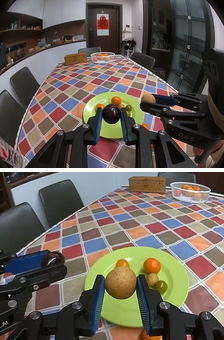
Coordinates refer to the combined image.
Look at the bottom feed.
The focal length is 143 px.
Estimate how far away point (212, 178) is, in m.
1.770
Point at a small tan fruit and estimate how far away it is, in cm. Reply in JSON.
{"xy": [152, 278], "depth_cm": 27.6}
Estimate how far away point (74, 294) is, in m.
0.286
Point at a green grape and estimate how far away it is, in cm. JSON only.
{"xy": [161, 286], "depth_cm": 25.2}
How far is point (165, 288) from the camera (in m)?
0.252
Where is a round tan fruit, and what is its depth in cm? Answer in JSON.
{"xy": [120, 283], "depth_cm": 10.5}
